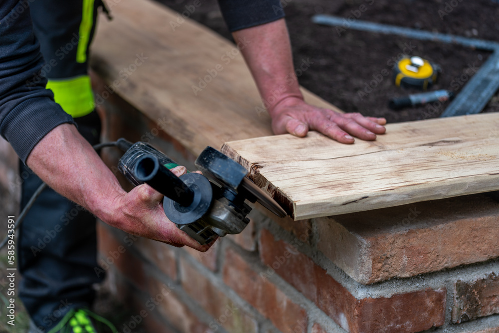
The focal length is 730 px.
distance from camera to the cutting disc seen at [263, 197]?
Approximately 0.953 m.
Estimate how far from the lens the angle grinder seen at [197, 191] is.
Maybe 0.971 m.
If I'm looking through this camera, how far away is the black rubber grip seen at [162, 180]?
Roughly 0.919 m from the viewpoint.
Depth reading at the point at [322, 255]?
The camera is 1.148 m from the point at [322, 255].
Identify the one closer to the camera: the point at [452, 125] or the point at [172, 207].
The point at [172, 207], it seems.
From the camera, how far is the point at [462, 186]?
I'd estimate 1.023 m.
What is the Euclidean distance between the point at [322, 255] and the point at [462, 186]?
Close to 0.249 m.
I'm wondering how far the angle grinder seen at [197, 191] is from the cutting disc seen at [263, 197].
Looks like 0.089 m.
